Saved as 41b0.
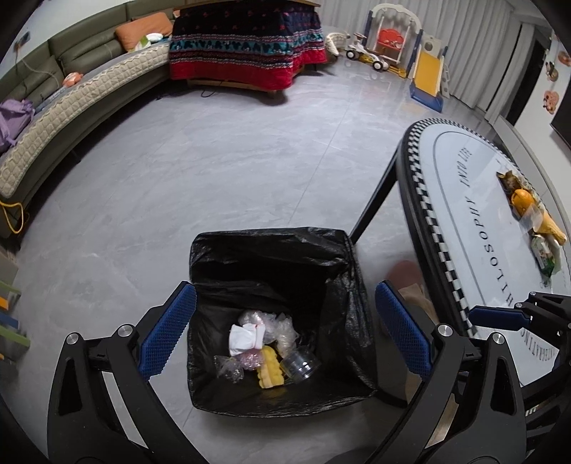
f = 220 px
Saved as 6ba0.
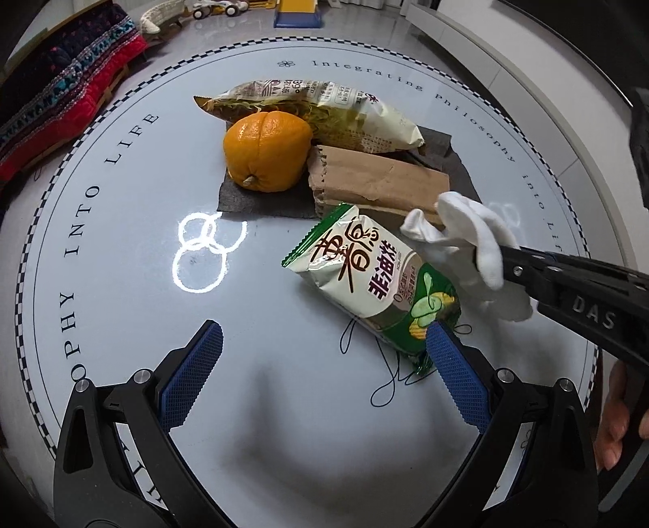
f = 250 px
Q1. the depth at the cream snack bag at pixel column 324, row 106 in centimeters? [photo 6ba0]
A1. About 15.7 centimeters.

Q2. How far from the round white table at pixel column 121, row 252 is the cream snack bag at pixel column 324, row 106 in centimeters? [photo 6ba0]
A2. About 19.0 centimeters.

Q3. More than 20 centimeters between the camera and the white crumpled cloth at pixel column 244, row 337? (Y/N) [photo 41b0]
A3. Y.

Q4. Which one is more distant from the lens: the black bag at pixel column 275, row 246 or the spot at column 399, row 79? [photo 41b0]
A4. The spot at column 399, row 79.

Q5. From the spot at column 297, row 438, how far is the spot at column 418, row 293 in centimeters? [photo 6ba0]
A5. About 11.2 centimeters.

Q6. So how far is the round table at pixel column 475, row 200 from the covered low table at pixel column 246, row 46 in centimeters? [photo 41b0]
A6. About 127.0 centimeters.

